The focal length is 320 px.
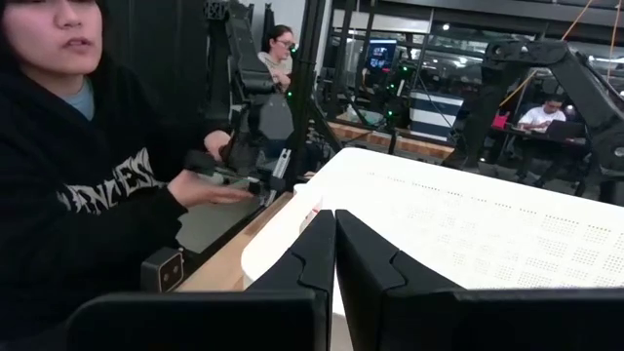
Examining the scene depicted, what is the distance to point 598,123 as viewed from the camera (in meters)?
0.471

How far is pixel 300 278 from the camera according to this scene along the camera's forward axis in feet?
0.204

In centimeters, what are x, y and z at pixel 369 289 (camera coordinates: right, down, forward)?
(1.3, 2.5, 6.9)

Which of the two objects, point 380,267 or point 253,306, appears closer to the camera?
point 253,306

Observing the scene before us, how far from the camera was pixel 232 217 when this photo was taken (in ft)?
2.087

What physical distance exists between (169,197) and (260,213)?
227 millimetres

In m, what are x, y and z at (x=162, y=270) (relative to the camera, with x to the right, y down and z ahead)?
(-0.185, 0.117, 0.391)

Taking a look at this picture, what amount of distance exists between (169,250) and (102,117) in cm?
26.1

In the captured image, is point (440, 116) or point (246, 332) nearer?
point (246, 332)

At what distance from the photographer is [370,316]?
0.228 ft

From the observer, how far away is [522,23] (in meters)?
3.417

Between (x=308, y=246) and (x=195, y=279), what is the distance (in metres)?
0.428

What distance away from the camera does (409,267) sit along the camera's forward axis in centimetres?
6.6

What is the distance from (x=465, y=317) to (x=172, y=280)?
1.444ft

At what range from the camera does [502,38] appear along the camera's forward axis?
0.577m

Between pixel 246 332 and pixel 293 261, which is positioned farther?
pixel 293 261

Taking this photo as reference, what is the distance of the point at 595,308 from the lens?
35mm
